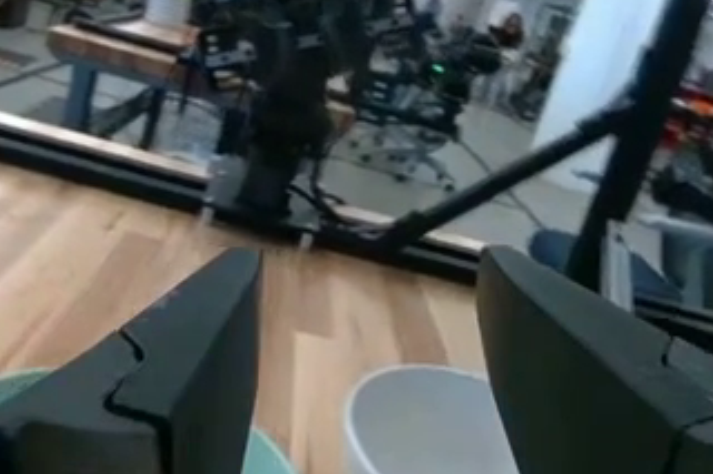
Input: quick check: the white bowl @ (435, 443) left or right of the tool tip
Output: The white bowl @ (435, 443) lies to the gripper's right.
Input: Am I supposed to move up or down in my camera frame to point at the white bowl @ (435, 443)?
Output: In the camera picture, the vertical way to aim at the white bowl @ (435, 443) is down.
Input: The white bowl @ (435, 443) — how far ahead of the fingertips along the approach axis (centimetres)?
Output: The white bowl @ (435, 443) lies ahead of the gripper tips, along the gripper axis, by 22.6 centimetres.
